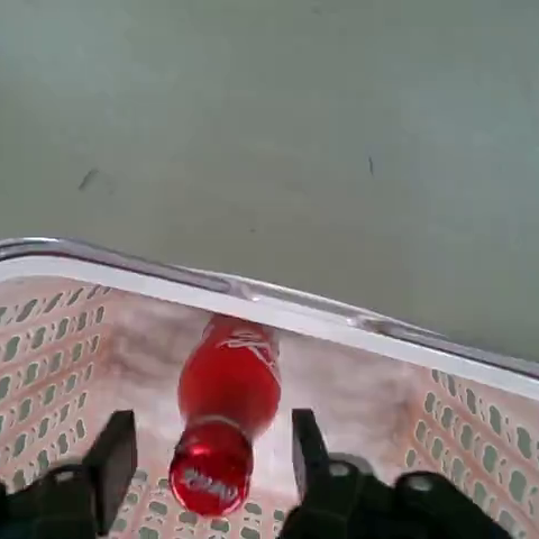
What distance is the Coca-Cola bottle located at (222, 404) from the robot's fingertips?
0.023 metres

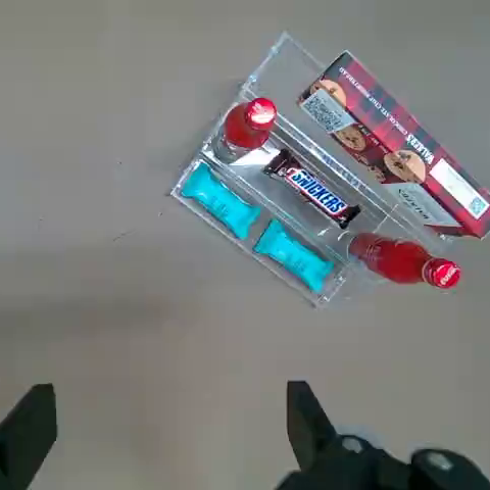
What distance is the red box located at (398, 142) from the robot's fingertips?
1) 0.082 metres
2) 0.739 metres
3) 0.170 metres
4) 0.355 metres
4) 0.355 metres

